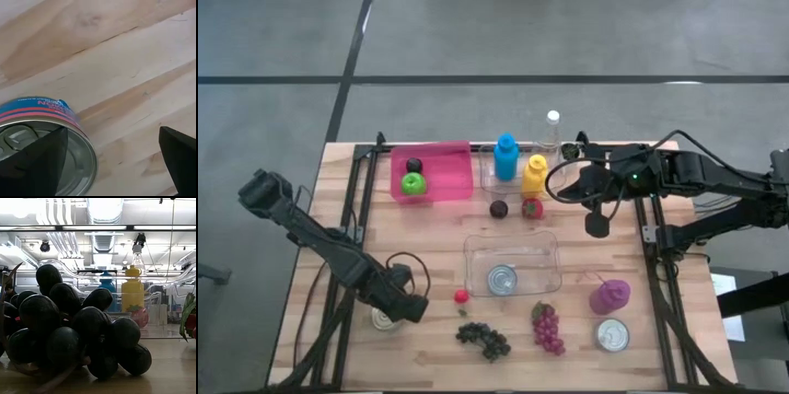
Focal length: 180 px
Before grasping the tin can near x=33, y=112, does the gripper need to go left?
Yes.
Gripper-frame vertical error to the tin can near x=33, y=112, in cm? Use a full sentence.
In the wrist camera image, the vertical offset of the tin can near x=33, y=112 from the gripper's pointing line is 1.2 centimetres up.
